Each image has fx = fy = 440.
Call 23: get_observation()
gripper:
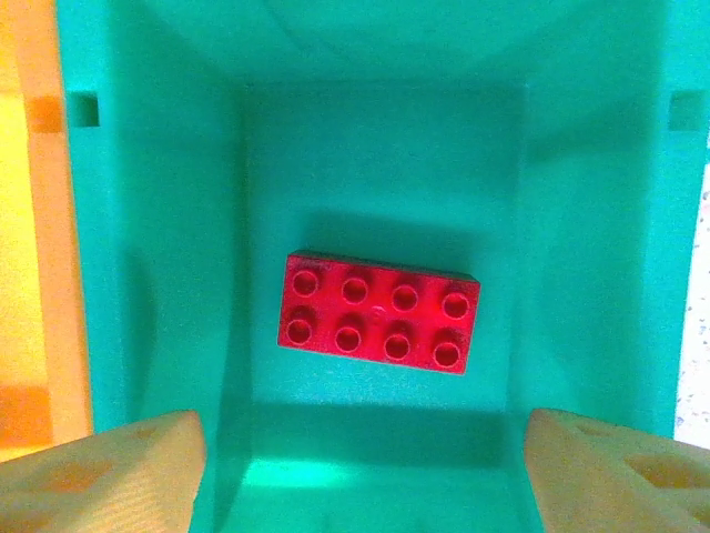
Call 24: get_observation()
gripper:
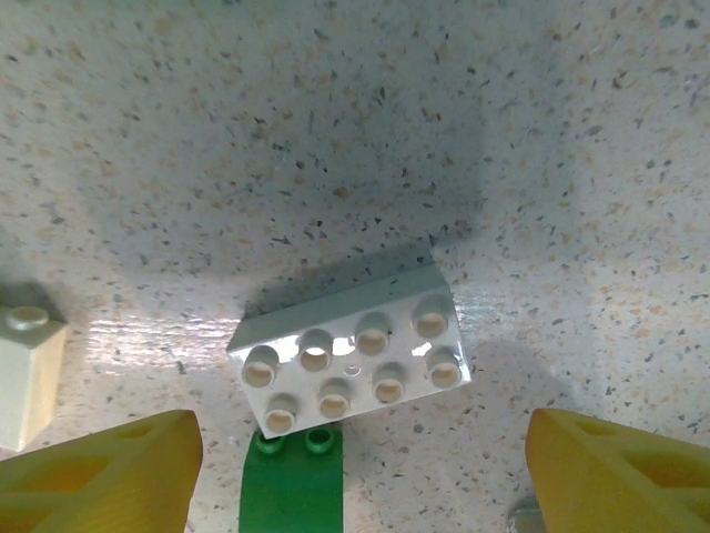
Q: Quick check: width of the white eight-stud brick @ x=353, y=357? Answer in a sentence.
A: It measures about 3.6 cm.
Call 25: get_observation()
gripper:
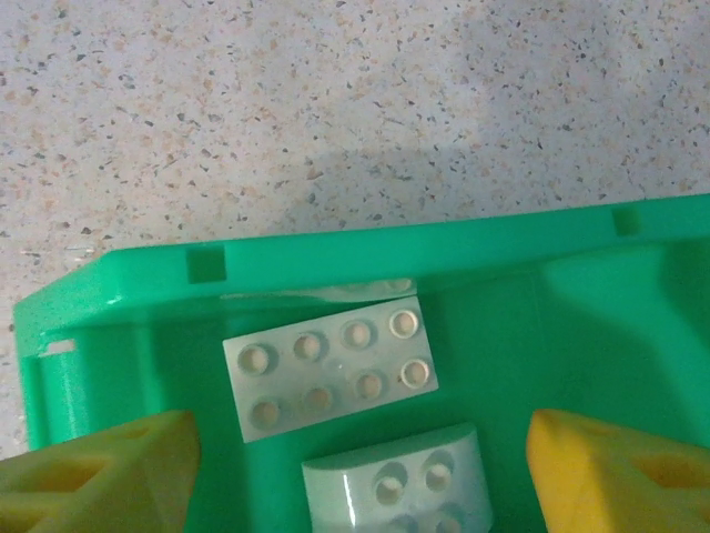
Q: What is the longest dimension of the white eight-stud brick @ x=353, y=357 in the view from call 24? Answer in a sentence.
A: I'd put the white eight-stud brick @ x=353, y=357 in the view from call 24 at 6.0 cm.
